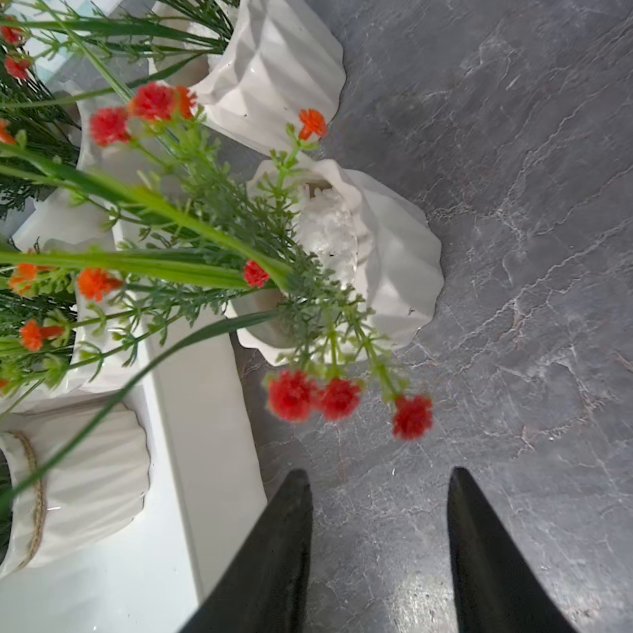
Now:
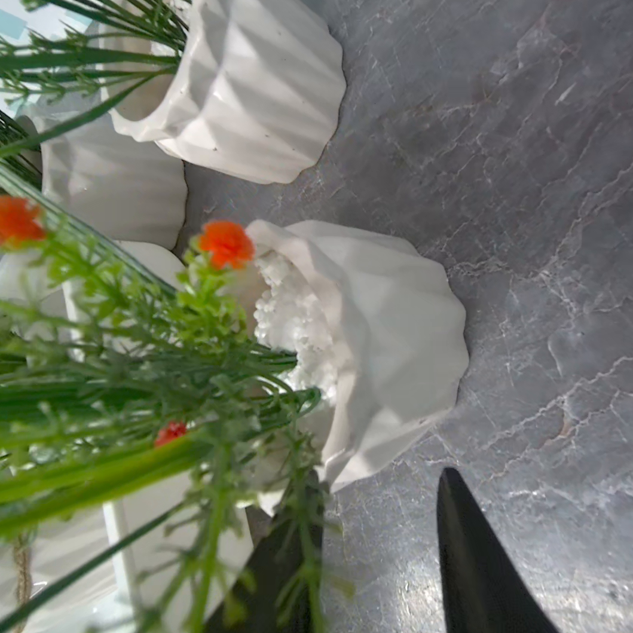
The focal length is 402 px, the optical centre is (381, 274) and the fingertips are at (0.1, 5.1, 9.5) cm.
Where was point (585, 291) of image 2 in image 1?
[528, 221]
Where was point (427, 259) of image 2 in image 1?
[414, 204]
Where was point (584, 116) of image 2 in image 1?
[526, 98]
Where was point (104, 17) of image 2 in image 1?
[173, 4]
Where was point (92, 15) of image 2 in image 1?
[166, 2]
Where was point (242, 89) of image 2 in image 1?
[272, 69]
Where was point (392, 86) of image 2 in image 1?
[383, 77]
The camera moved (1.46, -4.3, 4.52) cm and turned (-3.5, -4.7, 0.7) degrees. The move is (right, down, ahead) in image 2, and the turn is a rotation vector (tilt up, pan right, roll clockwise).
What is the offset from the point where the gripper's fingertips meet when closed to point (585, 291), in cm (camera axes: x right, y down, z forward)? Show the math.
Match in image 1: (528, 221)
Lens distortion: small
With the camera's turn undone = (528, 221) rotated by (3.5, 4.7, -0.7) degrees = (568, 191)
Disparity in y = 191 − 291 = -100 px
Pixels from centre = 191 − 274 = -83 px
Depth = (focal length × move down − pixels from centre × move ahead) / disparity = (402 × (-4.3) − (-83) × 4.52) / (-100) = (-1728.6 − (-375.16)) / (-100) = -1353.44 / (-100) = 13.5 cm
Right of the camera = (x − centre x) × depth / focal length = (585 − 381) × 13.5 / 402 = 6.9 cm
Down from the camera = (y − centre y) × depth / focal length = (291 − 274) × 13.5 / 402 = 0.6 cm
From the fingertips = (right, down, depth) − fingertips = (6.9, 0.6, 13.5) − (0.1, 5.1, 9.5) = (6.8, -4.5, 4.0) cm
If I closed now, would that point be between the fingertips? no
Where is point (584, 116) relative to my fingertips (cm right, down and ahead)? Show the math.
Match in image 1: (526, 98)
Lens distortion: small, but non-square pixels can throw off triangulation
Depth ≈ 14.6 cm
Right of the camera ≈ 7.4 cm
Down from the camera ≈ -5.3 cm
From the fingertips = (right, down, depth) − fingertips = (7.4, -5.3, 14.6) − (0.1, 5.1, 9.5) = (7.3, -10.4, 5.1) cm
If I closed now, would that point be between the fingertips? no
